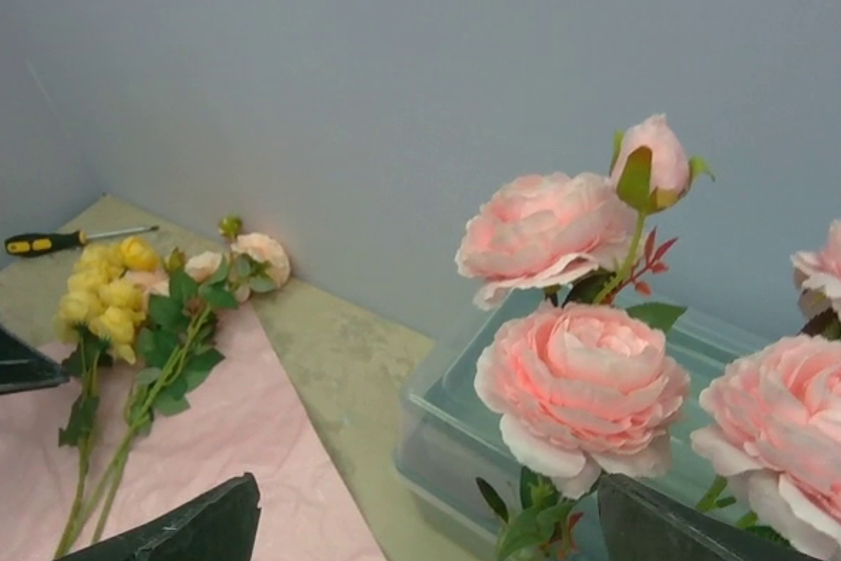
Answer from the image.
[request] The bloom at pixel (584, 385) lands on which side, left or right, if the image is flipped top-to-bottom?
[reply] right
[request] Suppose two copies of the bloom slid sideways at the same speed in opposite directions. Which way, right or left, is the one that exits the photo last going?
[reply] left
